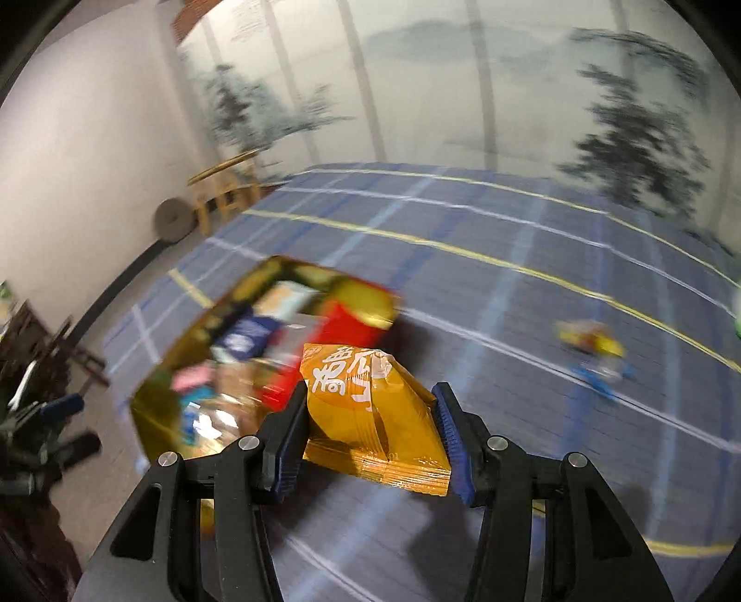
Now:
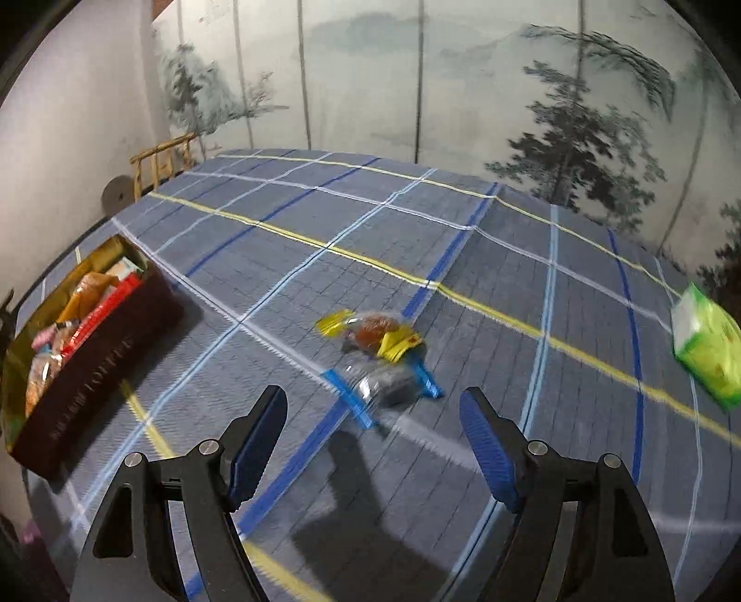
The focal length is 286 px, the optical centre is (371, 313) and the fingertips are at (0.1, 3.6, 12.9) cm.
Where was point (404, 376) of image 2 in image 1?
[619, 365]
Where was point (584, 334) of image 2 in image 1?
[686, 324]
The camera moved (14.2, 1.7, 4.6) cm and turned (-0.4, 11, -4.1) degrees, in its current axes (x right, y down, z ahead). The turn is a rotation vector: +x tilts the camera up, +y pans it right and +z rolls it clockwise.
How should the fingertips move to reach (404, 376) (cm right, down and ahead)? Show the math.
In image 1: (619, 365)
Lens distortion: too large to triangulate
Depth by eye ≈ 15.2 cm
Right of the camera = (x - centre x) × depth / focal length = (404 - 371) × 15.2 / 286 = 1.8 cm
Down from the camera = (y - centre y) × depth / focal length = (376 - 313) × 15.2 / 286 = 3.3 cm
From the fingertips = (right, down, depth) - fingertips = (1.8, 3.3, 15.2) - (0.1, 3.6, 12.9) = (1.7, -0.3, 2.3) cm
If I closed now, would that point be between the fingertips? no
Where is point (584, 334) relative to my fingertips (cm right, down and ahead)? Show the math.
In image 1: (686, 324)
Lens distortion: too large to triangulate
Depth by eye ≈ 18.8 cm
Right of the camera ≈ 17.6 cm
Down from the camera ≈ 1.7 cm
From the fingertips = (right, down, depth) - fingertips = (17.6, 1.7, 18.8) - (0.1, 3.6, 12.9) = (17.5, -1.9, 5.9) cm
If I closed now, would that point be between the fingertips? no
